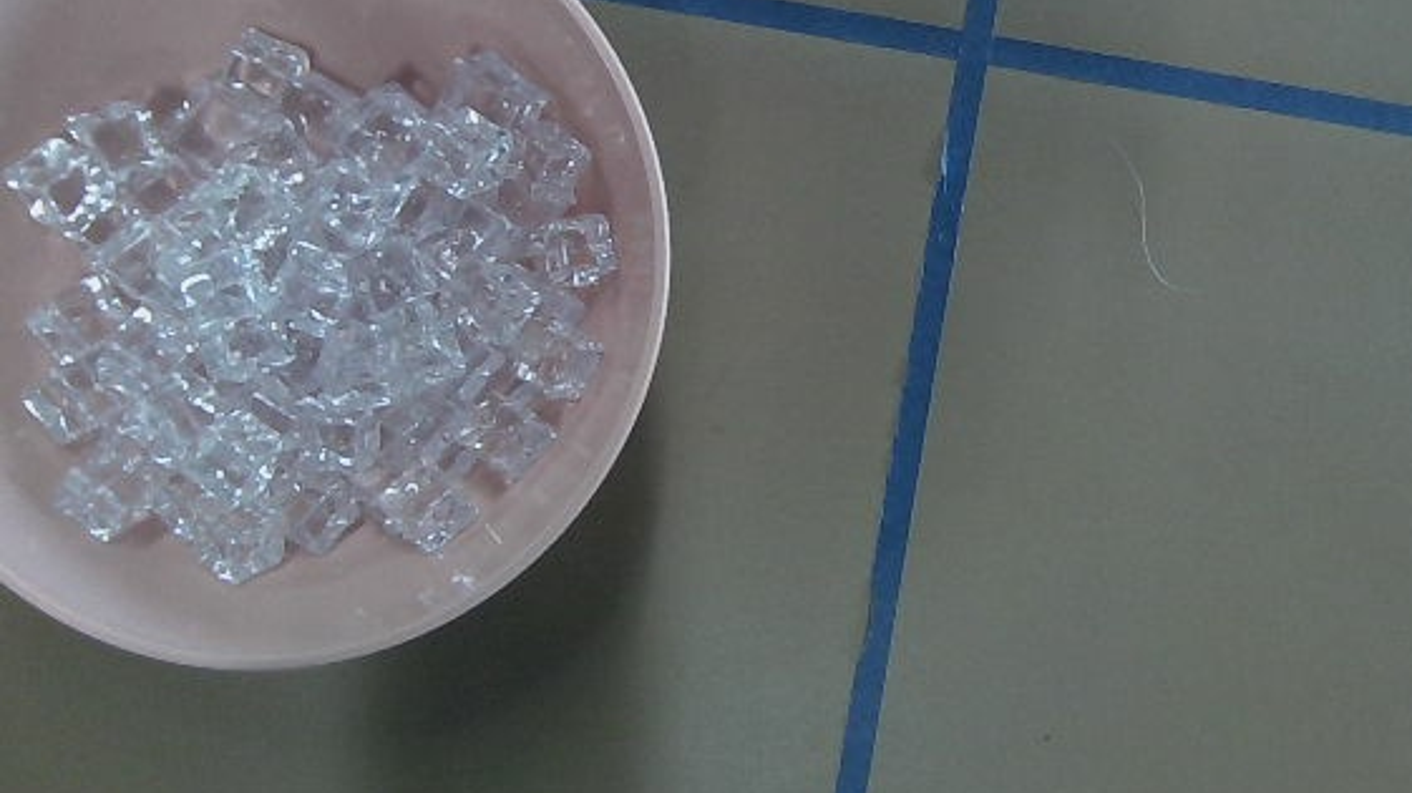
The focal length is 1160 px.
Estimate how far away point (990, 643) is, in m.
0.38
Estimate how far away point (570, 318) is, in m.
0.35
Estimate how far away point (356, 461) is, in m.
0.34
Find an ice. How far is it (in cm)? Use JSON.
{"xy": [320, 328], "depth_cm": 33.1}
